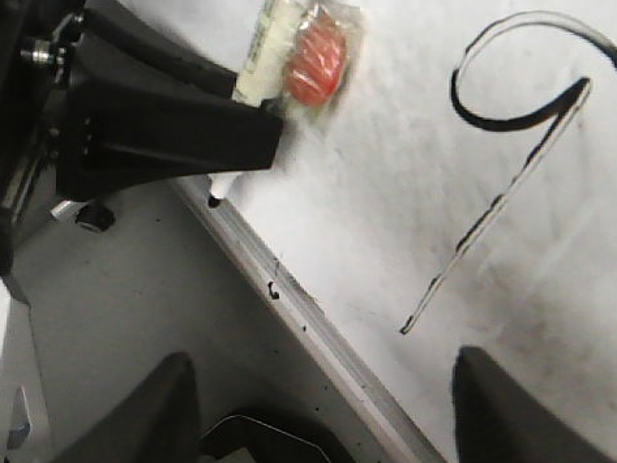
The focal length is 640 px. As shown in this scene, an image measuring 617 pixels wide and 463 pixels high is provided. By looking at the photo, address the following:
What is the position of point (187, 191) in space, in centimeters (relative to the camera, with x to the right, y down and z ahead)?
(-5.8, -2.0, 30.9)

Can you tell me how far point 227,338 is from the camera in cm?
126.6

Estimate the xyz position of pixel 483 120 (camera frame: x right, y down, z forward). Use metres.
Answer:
(0.052, -0.033, 0.190)

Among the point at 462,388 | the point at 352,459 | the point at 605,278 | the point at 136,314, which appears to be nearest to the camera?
the point at 462,388

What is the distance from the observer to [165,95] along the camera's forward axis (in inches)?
8.25

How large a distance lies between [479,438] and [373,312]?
5.87 inches

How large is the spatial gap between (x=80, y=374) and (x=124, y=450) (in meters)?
1.330

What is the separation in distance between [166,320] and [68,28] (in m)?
1.149

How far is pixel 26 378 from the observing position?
45.7 cm

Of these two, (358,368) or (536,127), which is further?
(358,368)

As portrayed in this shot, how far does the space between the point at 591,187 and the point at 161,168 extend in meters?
0.142

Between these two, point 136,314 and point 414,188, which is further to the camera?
point 136,314

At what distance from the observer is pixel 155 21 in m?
0.301

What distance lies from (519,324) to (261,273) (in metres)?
0.121

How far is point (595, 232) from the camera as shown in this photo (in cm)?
17.4

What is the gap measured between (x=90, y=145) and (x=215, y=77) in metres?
0.050

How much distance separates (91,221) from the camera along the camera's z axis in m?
1.401

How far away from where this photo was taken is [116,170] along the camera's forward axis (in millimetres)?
226

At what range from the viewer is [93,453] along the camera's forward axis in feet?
0.266

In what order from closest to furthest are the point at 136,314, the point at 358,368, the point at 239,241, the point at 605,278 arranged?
the point at 605,278, the point at 358,368, the point at 239,241, the point at 136,314

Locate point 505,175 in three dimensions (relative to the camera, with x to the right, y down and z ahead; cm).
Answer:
(5.9, -1.7, 18.9)

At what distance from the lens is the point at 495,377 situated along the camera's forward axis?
0.098 metres

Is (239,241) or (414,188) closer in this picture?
(414,188)
